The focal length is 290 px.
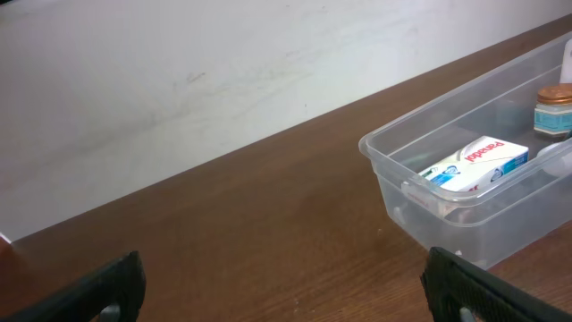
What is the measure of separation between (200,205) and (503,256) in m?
0.411

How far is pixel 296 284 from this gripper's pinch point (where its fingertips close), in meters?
0.217

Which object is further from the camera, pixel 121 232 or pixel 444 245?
pixel 121 232

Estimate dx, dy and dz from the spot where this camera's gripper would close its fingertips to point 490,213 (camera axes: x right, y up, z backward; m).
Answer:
(0.148, -0.003, -0.113)

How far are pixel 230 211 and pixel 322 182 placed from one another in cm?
14.6

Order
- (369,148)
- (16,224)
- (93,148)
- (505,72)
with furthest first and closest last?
(16,224)
(93,148)
(505,72)
(369,148)

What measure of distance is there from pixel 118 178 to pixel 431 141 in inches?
23.29

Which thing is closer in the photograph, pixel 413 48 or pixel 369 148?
pixel 369 148

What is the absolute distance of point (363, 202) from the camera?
362 mm

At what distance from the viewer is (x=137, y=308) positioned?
3.60 inches

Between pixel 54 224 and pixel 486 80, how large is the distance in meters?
0.819

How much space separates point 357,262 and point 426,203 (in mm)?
106

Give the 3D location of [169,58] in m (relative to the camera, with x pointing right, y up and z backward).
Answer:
(-0.215, 0.190, -0.528)

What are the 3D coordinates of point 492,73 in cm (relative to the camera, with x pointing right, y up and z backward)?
(23.0, 9.9, -32.0)

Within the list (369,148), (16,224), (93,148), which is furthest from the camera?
(16,224)

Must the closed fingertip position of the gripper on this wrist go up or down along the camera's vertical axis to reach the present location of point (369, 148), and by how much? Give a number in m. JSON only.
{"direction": "up", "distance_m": 0.046}

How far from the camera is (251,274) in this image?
324mm

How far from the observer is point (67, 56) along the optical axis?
0.495 meters

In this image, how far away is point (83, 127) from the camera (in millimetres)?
549

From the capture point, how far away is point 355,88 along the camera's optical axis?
0.626 metres

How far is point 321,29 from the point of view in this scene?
0.559 metres

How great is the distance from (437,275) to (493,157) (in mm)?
278

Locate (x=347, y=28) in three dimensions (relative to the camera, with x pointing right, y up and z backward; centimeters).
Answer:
(11.8, 26.3, -56.8)

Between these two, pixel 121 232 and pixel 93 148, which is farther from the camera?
pixel 93 148

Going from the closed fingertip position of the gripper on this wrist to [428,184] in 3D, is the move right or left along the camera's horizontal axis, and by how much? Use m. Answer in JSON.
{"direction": "right", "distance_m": 0.103}

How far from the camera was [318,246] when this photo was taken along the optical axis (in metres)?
0.325

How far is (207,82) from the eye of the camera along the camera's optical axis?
1.838 feet
